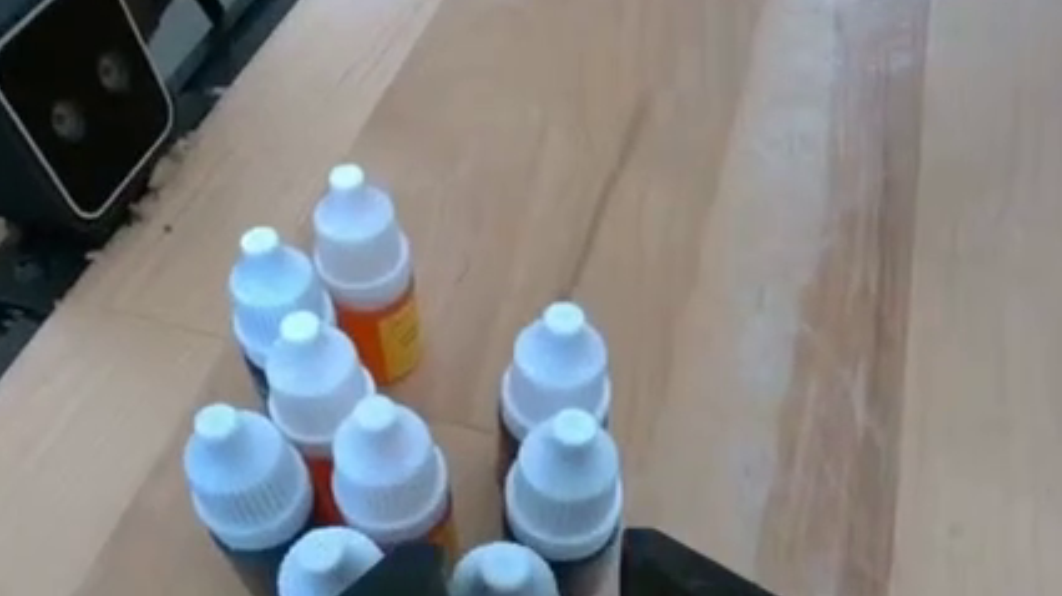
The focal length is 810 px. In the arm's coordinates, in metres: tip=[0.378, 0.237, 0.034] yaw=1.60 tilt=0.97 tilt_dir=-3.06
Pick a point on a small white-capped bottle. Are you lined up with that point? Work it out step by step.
Small white-capped bottle: at (562, 487)
Going straight down, the gripper lands at: (535, 559)
Error right in the image: about 0.004 m
Error up in the image: about 0.010 m
Image right, in the arm's axes = (cos(yaw), sin(yaw)) = (cos(1.60), sin(1.60)) = (-0.029, 1.000)
Image up, in the arm's axes = (-sin(yaw), cos(yaw)) = (-1.000, -0.029)
Move = error right * image right + error up * image up = 0.004 * (-0.029, 1.000) + 0.010 * (-1.000, -0.029) = (-0.010, 0.004) m
Target = tip + move = (0.378, 0.237) + (-0.010, 0.004) = (0.368, 0.241) m
Distance to move = sqrt((-0.010)^2 + 0.004^2) = 0.011 m
Lined up (within 0.02 m)? 0.011 < 0.02, so yes
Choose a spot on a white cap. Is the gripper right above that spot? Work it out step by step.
White cap: at (250, 492)
Going straight down, the gripper lands at: (535, 559)
Error right in the image: about -0.040 m
Error up in the image: about 0.011 m
Image right, in the arm's axes = (cos(yaw), sin(yaw)) = (cos(1.60), sin(1.60)) = (-0.029, 1.000)
Image up, in the arm's axes = (-sin(yaw), cos(yaw)) = (-1.000, -0.029)
Move = error right * image right + error up * image up = -0.040 * (-0.029, 1.000) + 0.011 * (-1.000, -0.029) = (-0.010, -0.040) m
Target = tip + move = (0.378, 0.237) + (-0.010, -0.040) = (0.368, 0.197) m
Distance to move = sqrt((-0.010)^2 + (-0.040)^2) = 0.041 m
Lined up (within 0.02 m)? 0.041 >= 0.02, so no
